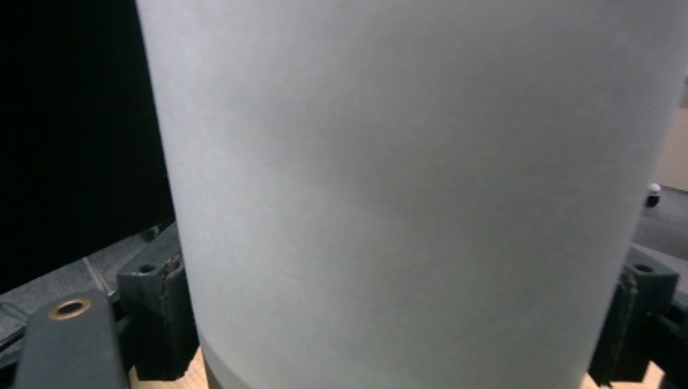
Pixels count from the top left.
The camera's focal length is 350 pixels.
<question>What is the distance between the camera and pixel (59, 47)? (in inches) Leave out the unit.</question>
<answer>34.2</answer>
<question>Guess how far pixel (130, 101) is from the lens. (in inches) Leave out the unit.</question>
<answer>39.8</answer>
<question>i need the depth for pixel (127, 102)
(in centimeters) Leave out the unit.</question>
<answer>100.5</answer>
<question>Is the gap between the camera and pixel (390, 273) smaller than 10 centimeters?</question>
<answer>Yes</answer>
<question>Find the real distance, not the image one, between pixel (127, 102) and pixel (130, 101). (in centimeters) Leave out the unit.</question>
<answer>1.0</answer>
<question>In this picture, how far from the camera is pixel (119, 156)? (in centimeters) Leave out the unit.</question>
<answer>104.2</answer>
